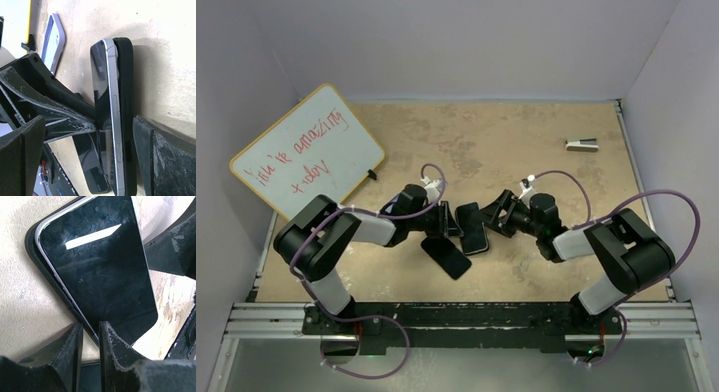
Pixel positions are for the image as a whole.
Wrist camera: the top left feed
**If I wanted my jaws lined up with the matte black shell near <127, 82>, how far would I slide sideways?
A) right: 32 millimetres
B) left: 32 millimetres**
A)

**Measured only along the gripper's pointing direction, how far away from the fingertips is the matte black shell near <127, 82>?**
22 millimetres

